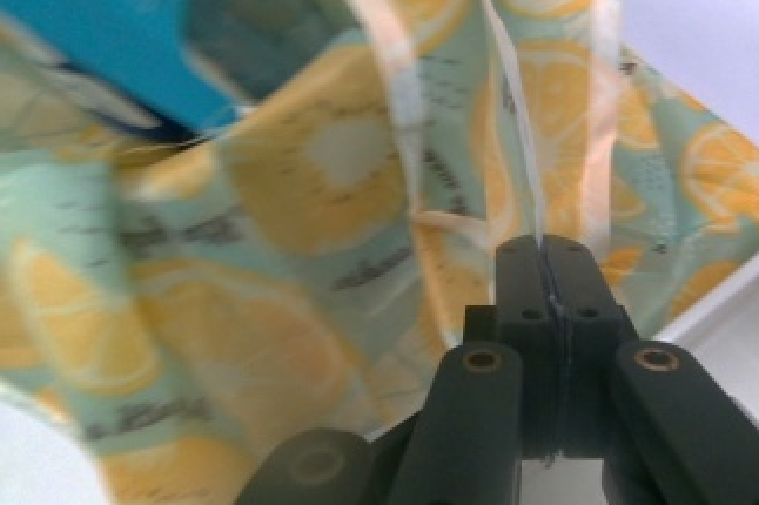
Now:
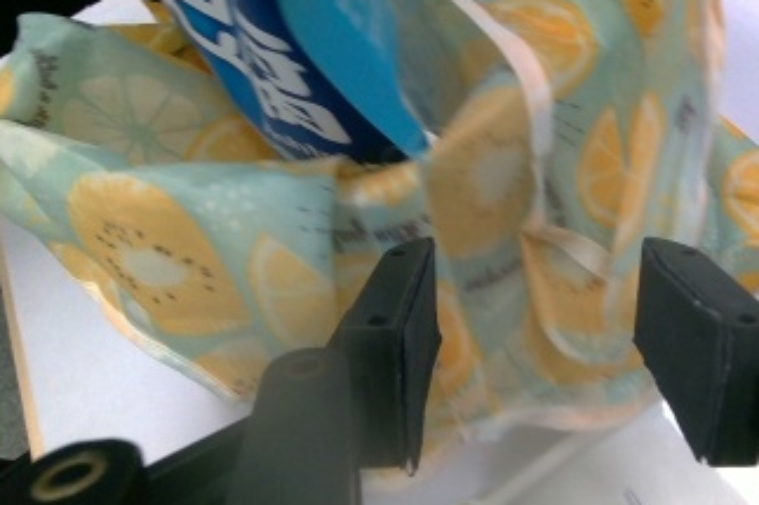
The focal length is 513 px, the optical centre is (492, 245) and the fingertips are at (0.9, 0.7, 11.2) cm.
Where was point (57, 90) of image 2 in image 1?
out of view
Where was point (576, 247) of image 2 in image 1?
[476, 233]
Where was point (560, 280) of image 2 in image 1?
[458, 272]
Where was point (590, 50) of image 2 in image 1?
out of view
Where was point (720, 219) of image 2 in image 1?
[678, 204]
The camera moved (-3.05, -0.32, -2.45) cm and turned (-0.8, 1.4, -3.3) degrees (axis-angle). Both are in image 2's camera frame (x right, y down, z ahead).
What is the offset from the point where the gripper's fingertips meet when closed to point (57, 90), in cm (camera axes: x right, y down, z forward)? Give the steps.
Same point in image 1: out of view, so can't triangulate
Depth ≈ 13.9 cm
Right of the camera ≈ -11.9 cm
Down from the camera ≈ -4.3 cm
Offset = (right, down, depth) − fingertips = (-11.9, -4.3, 13.9) − (0.9, 0.7, 11.2) = (-12.8, -5.0, 2.7) cm
Between the fingers? no
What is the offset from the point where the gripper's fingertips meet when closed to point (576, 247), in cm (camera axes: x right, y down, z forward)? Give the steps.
Same point in image 1: (476, 233)
Lens distortion: small
Corrected for the turn = (476, 233) rotated by (0.8, -1.4, 3.3) degrees = (464, 225)
Shift in x = 464 − 576 = -112 px
Pixels from centre = 464 − 492 = -28 px
Depth = (focal length × move right − pixels from centre × move ahead) ÷ shift = (513 × (-3.05) − (-28) × (-2.45)) ÷ (-112) = (-1564.65 − 68.6) ÷ (-112) = -1633.25 ÷ (-112) = 14.6 cm
Right of the camera = (x − centre x) × depth ÷ focal length = (576 − 492) × 14.6 ÷ 513 = 2.4 cm
Down from the camera = (y − centre y) × depth ÷ focal length = (247 − 245) × 14.6 ÷ 513 = 0.1 cm
Offset = (right, down, depth) − fingertips = (2.4, 0.1, 14.6) − (0.9, 0.7, 11.2) = (1.5, -0.6, 3.4) cm
Between the fingers? no
